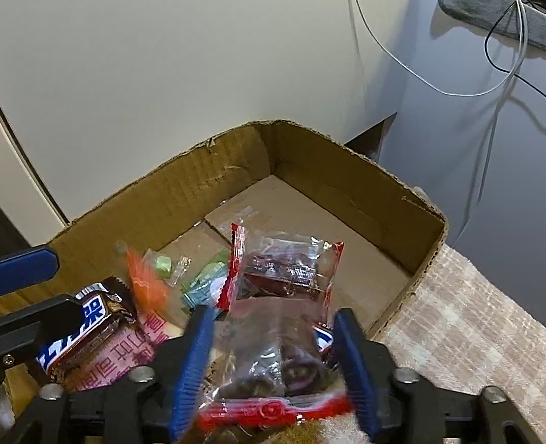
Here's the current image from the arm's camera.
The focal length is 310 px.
Find the distance between the spot at pixel column 309, row 175 and the camera. About 25.8 cm
From the camera's point of view, is the spot at pixel column 357, row 65 or the spot at pixel column 157, row 161 farther away? The spot at pixel column 357, row 65
Depth estimate for the cardboard box at column 391, row 219, please. Write "absent" for anything that's not in the picture. About 20.9 cm
